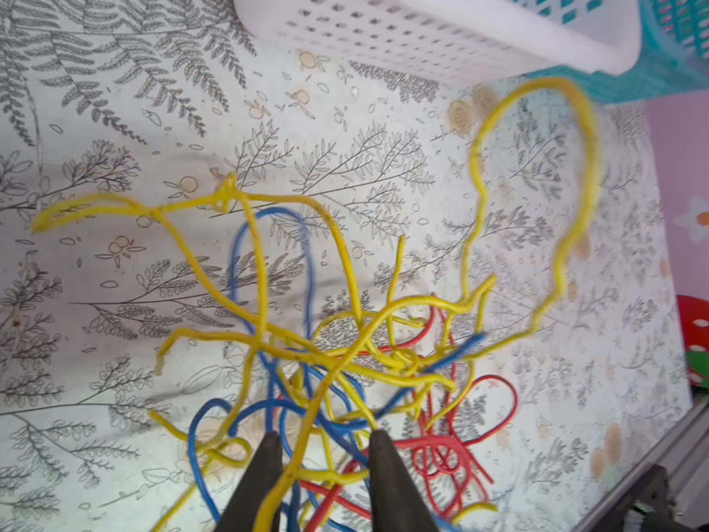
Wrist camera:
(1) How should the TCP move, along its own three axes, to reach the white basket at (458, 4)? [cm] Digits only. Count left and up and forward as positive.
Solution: -5.1, +10.6, +9.4
